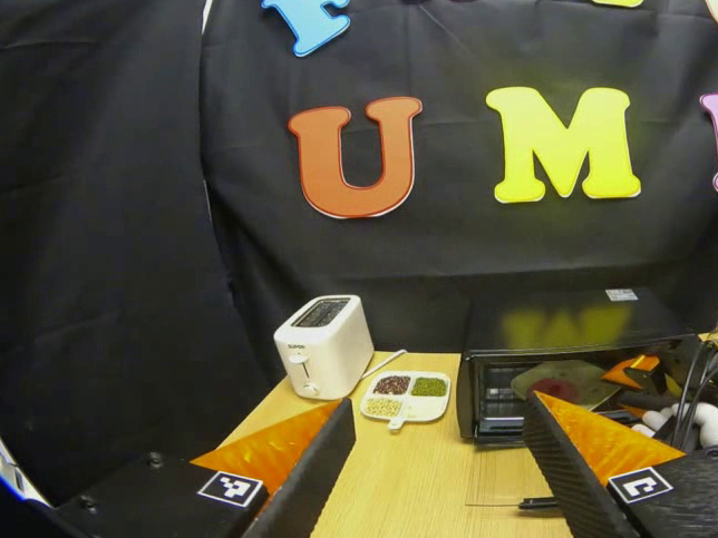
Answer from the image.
What distance separates the point at (302,160) from the camera?
76cm.

Compute the depth of the point at (389,39) in camera coordinates.
64cm.

The black electric oven near (562,345) — depth?
36cm.

Please report the distance between the lens and the point at (159,206).
68cm.

Estimate depth: the point at (350,514).
35cm.

How much more distant than the point at (517,411) is the point at (288,225)?
37cm.

